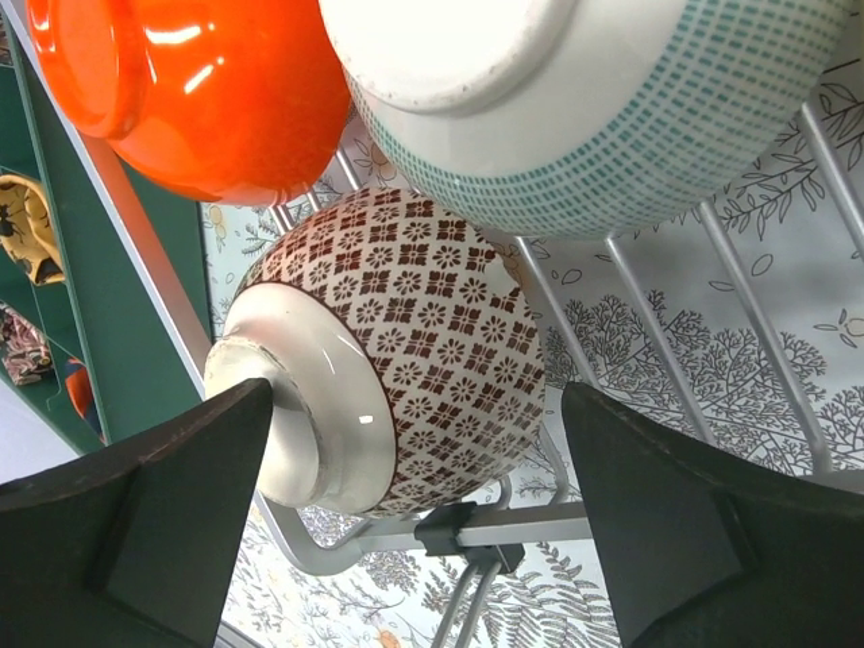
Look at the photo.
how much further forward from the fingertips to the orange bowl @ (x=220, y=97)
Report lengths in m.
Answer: Along where the gripper points, the separation between its tips and the orange bowl @ (x=220, y=97) is 0.063 metres.
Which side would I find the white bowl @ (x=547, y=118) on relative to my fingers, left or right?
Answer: Relative to the gripper, the white bowl @ (x=547, y=118) is on the right.
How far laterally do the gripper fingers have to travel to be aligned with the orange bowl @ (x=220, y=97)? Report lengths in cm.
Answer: The side offset from the fingertips to the orange bowl @ (x=220, y=97) works out to 5.6 centimetres left.
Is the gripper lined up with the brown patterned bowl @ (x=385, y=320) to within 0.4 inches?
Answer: No
